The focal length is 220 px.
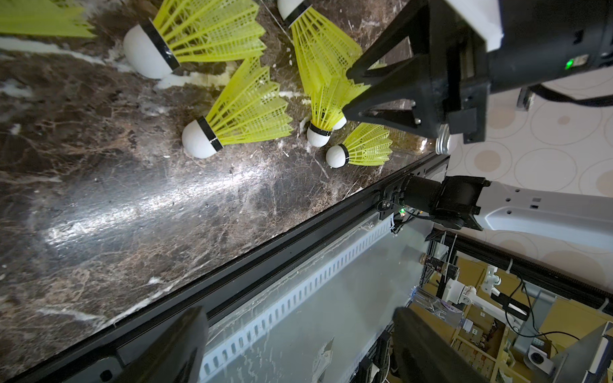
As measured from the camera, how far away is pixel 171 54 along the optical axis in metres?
0.13

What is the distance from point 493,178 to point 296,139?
26.26 inches

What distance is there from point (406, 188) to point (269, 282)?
33.8 cm

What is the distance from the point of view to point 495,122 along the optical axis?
0.62 meters

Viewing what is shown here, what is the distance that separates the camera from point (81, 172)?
13.6cm

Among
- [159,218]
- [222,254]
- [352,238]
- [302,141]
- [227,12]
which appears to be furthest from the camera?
[352,238]

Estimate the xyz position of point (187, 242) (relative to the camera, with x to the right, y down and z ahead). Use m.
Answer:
(-0.107, 0.043, 0.196)

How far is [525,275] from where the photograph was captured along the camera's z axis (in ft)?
2.08

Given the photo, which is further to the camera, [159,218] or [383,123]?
[383,123]

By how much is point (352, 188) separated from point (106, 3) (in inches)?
12.81

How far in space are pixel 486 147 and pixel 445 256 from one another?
1.165 feet

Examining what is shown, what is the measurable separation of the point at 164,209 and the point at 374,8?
1.068ft

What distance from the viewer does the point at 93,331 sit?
0.537 ft

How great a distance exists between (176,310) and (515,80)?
31.0 cm

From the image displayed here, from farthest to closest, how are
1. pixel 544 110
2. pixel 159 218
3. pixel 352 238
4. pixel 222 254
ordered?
pixel 544 110 > pixel 352 238 > pixel 222 254 > pixel 159 218

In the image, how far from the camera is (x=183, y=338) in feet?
0.24

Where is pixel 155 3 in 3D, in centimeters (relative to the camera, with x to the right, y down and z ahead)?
(-9.7, -11.3, 13.9)

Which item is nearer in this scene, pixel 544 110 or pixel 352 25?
pixel 352 25

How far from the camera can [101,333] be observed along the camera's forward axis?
0.17m

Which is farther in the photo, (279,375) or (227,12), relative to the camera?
(279,375)

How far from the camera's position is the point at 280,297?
0.30m

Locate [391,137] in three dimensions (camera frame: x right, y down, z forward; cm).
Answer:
(11.4, -6.8, 31.0)

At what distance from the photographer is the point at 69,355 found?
0.16 m
